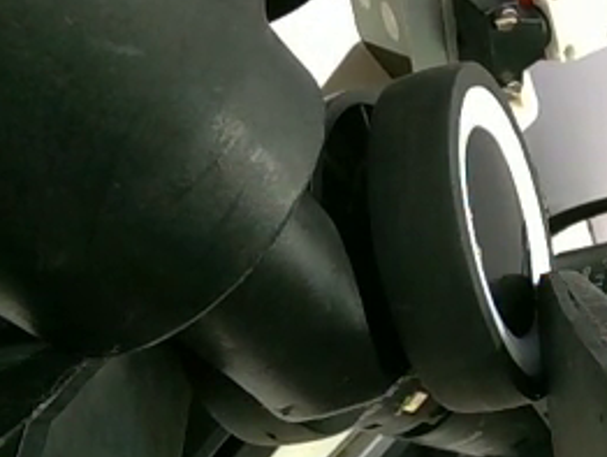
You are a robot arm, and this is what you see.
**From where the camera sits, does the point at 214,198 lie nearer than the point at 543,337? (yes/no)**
yes

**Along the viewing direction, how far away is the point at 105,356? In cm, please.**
around 10.6 cm

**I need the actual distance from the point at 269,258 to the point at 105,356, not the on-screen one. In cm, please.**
around 2.3 cm

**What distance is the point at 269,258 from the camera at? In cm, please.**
around 11.5 cm

